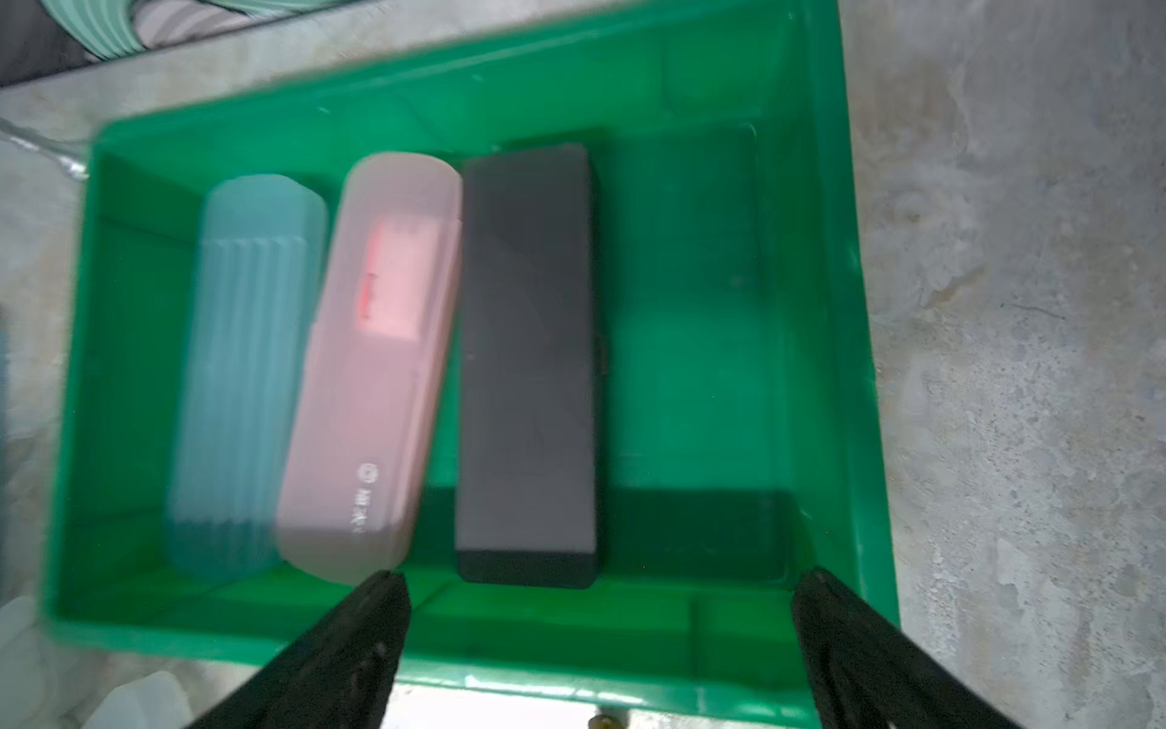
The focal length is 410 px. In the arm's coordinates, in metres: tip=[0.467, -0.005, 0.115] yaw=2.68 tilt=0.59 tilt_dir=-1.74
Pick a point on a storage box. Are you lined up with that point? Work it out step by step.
Storage box: pixel (846, 316)
Going straight down, the gripper lands at: (634, 493)
Error right in the image ≈ 0.073 m
Error up in the image ≈ 0.068 m
Image right, in the arm's axes = (cos(yaw), sin(yaw)) = (cos(2.68), sin(2.68)) = (-0.895, 0.445)
Image up, in the arm's axes = (-sin(yaw), cos(yaw)) = (-0.445, -0.895)
Move = error right × image right + error up × image up = 0.073 × (-0.895, 0.445) + 0.068 × (-0.445, -0.895) = (-0.096, -0.028) m
Goal = tip + move = (0.467, -0.005) + (-0.096, -0.028) = (0.371, -0.033) m
Length of the move = √((-0.096)² + (-0.028)²) = 0.100 m
Lined up (within 0.02 m)? 0.100 ≥ 0.02, so no
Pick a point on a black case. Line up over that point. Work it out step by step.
Black case: pixel (527, 366)
Going straight down, the gripper lands at: (634, 493)
Error right in the image ≈ -0.048 m
Error up in the image ≈ 0.058 m
Image right, in the arm's axes = (cos(yaw), sin(yaw)) = (cos(2.68), sin(2.68)) = (-0.895, 0.445)
Image up, in the arm's axes = (-sin(yaw), cos(yaw)) = (-0.445, -0.895)
Move = error right × image right + error up × image up = -0.048 × (-0.895, 0.445) + 0.058 × (-0.445, -0.895) = (0.017, -0.073) m
Goal = tip + move = (0.467, -0.005) + (0.017, -0.073) = (0.484, -0.078) m
Length of the move = √(0.017² + (-0.073)²) = 0.075 m
Lined up to begin with (within 0.02 m)? 0.075 ≥ 0.02, so no
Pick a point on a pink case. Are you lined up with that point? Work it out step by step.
Pink case: pixel (372, 378)
Going straight down, the gripper lands at: (634, 493)
Error right in the image ≈ -0.141 m
Error up in the image ≈ 0.053 m
Image right, in the arm's axes = (cos(yaw), sin(yaw)) = (cos(2.68), sin(2.68)) = (-0.895, 0.445)
Image up, in the arm's axes = (-sin(yaw), cos(yaw)) = (-0.445, -0.895)
Move = error right × image right + error up × image up = -0.141 × (-0.895, 0.445) + 0.053 × (-0.445, -0.895) = (0.103, -0.110) m
Goal = tip + move = (0.467, -0.005) + (0.103, -0.110) = (0.570, -0.115) m
Length of the move = √(0.103² + (-0.110)²) = 0.151 m
Lined up (within 0.02 m)? 0.151 ≥ 0.02, so no
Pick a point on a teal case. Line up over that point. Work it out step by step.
Teal case: pixel (246, 378)
Going straight down, the gripper lands at: (634, 493)
Error right in the image ≈ -0.229 m
Error up in the image ≈ 0.054 m
Image right, in the arm's axes = (cos(yaw), sin(yaw)) = (cos(2.68), sin(2.68)) = (-0.895, 0.445)
Image up, in the arm's axes = (-sin(yaw), cos(yaw)) = (-0.445, -0.895)
Move = error right × image right + error up × image up = -0.229 × (-0.895, 0.445) + 0.054 × (-0.445, -0.895) = (0.181, -0.150) m
Goal = tip + move = (0.467, -0.005) + (0.181, -0.150) = (0.648, -0.155) m
Length of the move = √(0.181² + (-0.150)²) = 0.235 m
Lined up to begin with (within 0.02 m)? 0.235 ≥ 0.02, so no
